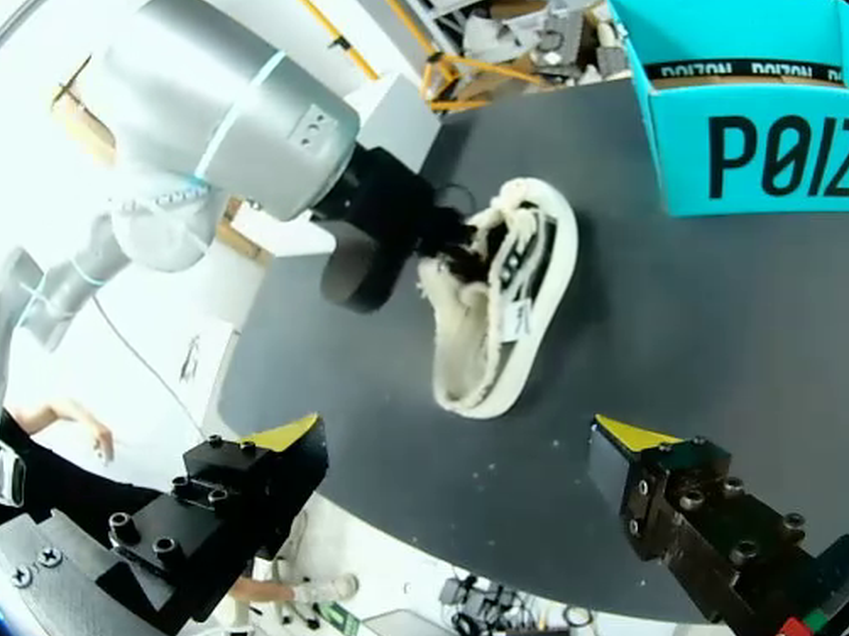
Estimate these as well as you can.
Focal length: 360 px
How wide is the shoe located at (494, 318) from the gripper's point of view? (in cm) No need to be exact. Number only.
13
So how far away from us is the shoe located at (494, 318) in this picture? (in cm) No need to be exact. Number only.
29
